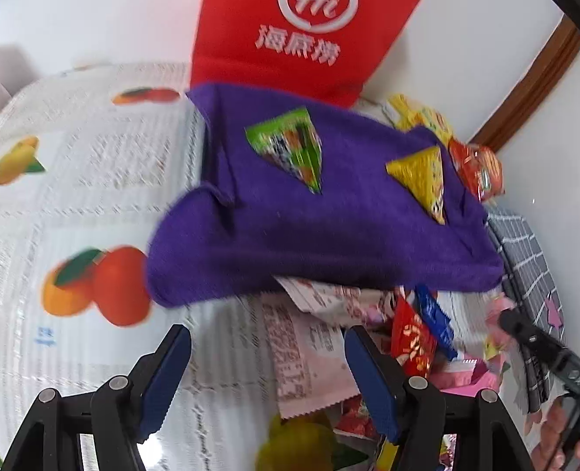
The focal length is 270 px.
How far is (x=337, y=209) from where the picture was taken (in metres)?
0.234

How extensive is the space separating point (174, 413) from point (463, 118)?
75.7cm

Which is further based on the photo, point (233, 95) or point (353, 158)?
point (353, 158)

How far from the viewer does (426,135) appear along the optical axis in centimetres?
34.7

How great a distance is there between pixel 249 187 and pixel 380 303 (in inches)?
5.26

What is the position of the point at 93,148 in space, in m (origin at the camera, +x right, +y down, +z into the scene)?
(-0.175, -0.085, 0.187)

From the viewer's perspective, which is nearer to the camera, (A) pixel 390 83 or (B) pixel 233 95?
(B) pixel 233 95

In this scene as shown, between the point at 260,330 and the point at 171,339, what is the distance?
7.6 centimetres

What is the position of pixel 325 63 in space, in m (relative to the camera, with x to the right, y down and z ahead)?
(0.047, -0.209, 0.274)

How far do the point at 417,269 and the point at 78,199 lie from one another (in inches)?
10.38

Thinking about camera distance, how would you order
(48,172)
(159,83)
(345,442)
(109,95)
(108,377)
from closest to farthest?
(108,377) < (345,442) < (48,172) < (109,95) < (159,83)

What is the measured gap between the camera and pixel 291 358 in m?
0.134

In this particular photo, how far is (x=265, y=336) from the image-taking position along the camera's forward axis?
15.7 cm

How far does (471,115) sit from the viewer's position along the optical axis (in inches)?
20.09

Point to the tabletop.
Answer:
(11, 262)

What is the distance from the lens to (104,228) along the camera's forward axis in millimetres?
154

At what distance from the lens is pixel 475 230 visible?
0.281 meters

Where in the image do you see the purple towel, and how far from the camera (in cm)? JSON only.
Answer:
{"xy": [316, 228], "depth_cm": 21.3}

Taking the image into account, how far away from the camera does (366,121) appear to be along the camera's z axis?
30.5 centimetres
